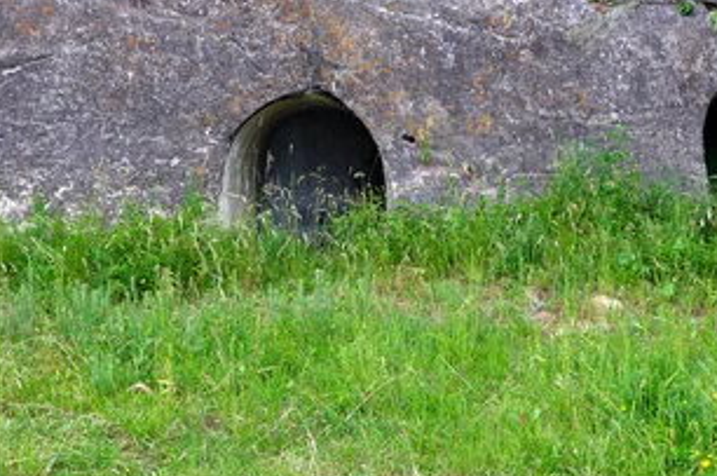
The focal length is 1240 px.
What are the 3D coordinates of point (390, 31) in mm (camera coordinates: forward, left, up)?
(7910, -200, 1313)

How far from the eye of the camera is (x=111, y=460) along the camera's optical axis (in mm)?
4733

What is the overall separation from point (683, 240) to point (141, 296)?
3.02 m

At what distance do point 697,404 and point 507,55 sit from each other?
3.49 m

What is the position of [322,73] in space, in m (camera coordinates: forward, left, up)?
(7.83, 0.23, 1.04)

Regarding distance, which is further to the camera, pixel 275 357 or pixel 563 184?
pixel 563 184

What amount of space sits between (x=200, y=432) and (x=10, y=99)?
3502mm

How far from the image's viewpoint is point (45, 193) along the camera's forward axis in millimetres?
7671

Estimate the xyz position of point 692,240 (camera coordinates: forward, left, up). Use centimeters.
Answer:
(717, -188, -1)

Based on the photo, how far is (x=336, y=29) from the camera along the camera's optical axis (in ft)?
25.9

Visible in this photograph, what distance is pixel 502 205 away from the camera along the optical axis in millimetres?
7603

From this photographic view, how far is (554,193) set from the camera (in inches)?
297

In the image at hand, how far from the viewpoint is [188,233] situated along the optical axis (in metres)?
7.14

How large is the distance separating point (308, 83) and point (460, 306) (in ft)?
6.96

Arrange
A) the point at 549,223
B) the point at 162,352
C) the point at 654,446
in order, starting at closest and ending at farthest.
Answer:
the point at 654,446 < the point at 162,352 < the point at 549,223

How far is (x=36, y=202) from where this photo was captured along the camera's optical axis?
7511mm

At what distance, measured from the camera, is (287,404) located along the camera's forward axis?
5.26m

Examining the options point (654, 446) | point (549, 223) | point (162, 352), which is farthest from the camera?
point (549, 223)

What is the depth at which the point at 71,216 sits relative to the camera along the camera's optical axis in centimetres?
759

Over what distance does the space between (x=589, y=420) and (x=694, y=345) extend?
90cm

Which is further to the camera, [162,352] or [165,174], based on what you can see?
[165,174]

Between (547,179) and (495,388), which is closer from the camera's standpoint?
(495,388)

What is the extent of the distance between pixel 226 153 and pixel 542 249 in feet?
6.75
